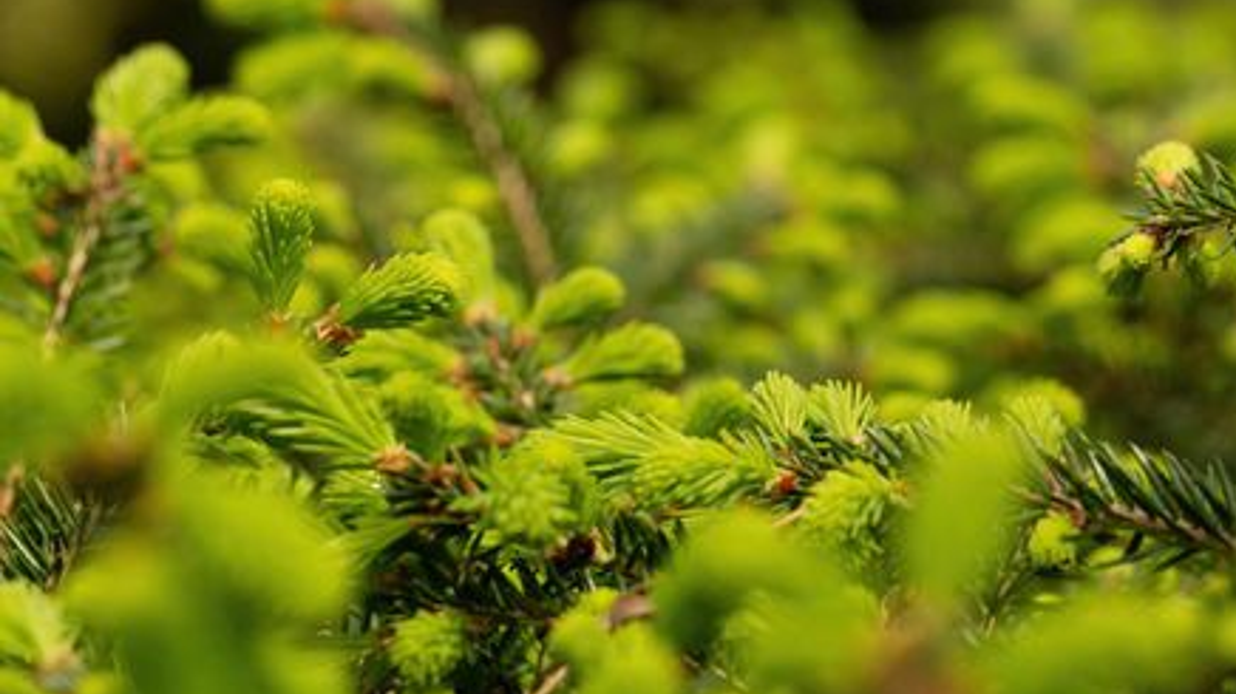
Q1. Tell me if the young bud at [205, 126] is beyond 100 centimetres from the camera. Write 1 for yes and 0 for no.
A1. 0

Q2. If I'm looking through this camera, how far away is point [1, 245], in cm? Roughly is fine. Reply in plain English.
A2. About 46 centimetres from the camera.

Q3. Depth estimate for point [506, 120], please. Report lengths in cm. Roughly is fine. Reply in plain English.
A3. Approximately 61 centimetres.

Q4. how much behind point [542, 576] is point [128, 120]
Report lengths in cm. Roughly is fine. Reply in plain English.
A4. 9 centimetres behind.

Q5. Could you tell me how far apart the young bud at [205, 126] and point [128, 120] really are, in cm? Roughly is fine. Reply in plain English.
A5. My estimate is 2 centimetres.

